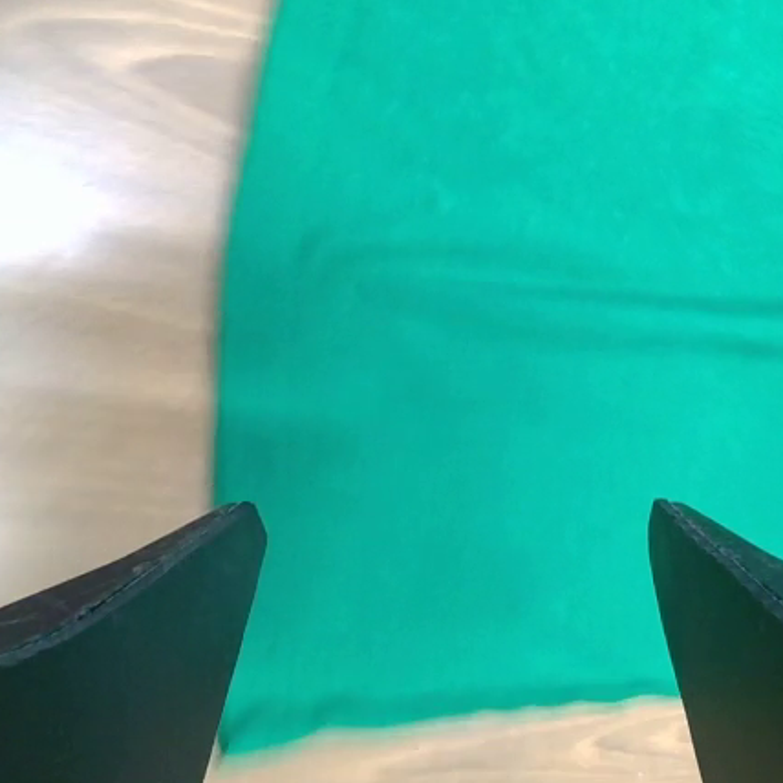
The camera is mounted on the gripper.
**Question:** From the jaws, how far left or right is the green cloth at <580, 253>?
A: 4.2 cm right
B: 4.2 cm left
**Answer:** A

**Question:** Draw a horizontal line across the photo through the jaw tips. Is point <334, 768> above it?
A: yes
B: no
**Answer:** B

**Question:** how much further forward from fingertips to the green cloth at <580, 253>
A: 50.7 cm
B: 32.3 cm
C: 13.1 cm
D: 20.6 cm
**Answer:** C

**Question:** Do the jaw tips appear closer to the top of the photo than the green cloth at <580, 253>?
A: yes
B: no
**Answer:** B

